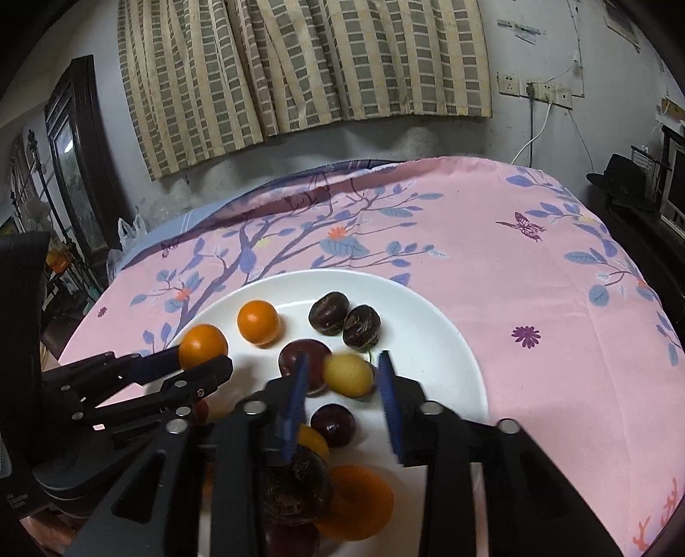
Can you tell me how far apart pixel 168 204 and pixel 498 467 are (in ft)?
4.46

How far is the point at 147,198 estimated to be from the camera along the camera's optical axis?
1098 millimetres

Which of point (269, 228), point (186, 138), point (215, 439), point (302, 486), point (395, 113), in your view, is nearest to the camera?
point (215, 439)

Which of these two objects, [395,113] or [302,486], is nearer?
[302,486]

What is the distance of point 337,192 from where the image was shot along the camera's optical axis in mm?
438

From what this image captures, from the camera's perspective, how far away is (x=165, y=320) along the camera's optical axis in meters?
0.28

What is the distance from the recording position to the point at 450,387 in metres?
0.16

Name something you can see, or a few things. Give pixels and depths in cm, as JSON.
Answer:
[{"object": "small yellow fruit", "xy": [348, 374], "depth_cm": 15.7}, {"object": "white plate", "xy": [441, 343], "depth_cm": 17.6}]

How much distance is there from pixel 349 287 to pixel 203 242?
30.6 centimetres

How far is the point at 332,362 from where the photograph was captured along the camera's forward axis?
0.540 feet

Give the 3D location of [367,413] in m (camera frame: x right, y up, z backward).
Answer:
(0.016, -0.083, -0.166)

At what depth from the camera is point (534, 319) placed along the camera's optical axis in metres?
0.19

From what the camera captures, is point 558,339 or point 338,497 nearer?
point 338,497

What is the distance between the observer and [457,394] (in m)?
0.15

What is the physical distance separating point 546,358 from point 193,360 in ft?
0.86

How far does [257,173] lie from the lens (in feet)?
3.19

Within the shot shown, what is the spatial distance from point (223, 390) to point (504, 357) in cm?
22.8

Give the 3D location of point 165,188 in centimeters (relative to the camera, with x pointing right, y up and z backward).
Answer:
(-91.7, 52.9, -105.2)
